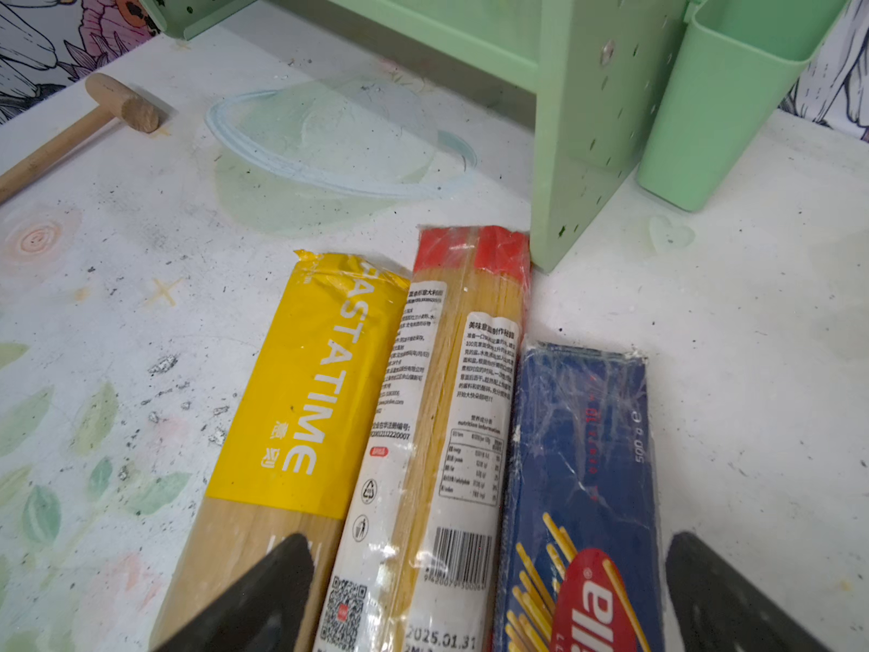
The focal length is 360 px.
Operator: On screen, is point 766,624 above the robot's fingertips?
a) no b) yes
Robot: a
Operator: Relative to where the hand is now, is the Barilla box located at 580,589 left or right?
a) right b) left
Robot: a
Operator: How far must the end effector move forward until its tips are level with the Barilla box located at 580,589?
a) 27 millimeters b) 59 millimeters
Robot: a
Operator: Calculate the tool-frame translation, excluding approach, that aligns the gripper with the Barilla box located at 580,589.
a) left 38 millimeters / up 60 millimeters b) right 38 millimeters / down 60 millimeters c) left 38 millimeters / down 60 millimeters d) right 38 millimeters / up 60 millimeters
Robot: b
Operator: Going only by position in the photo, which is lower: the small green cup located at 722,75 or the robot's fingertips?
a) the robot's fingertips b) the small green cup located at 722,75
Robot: a
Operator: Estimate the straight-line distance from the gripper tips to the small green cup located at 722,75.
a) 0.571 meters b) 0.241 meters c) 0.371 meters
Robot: b
